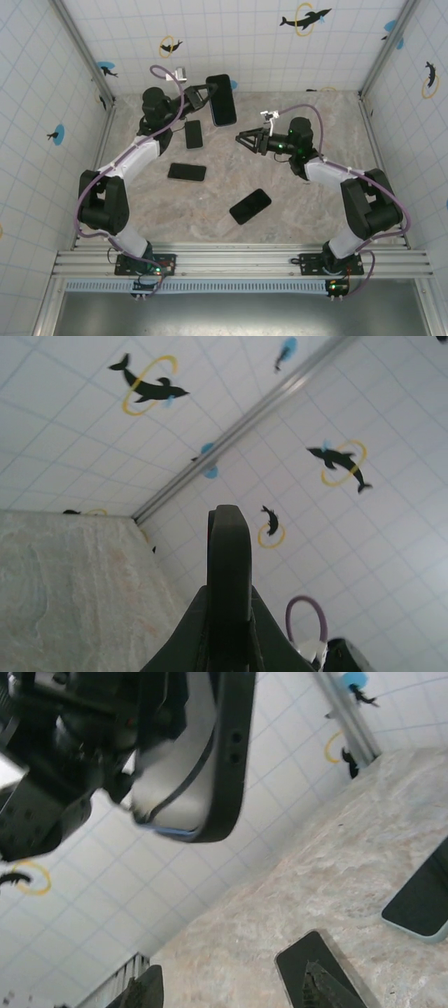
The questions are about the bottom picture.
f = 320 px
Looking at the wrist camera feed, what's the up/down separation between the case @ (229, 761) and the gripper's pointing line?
up by 6.1 centimetres
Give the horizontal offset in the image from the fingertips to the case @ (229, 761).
left by 0.2 centimetres
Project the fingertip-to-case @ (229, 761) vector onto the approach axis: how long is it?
~1.5 centimetres
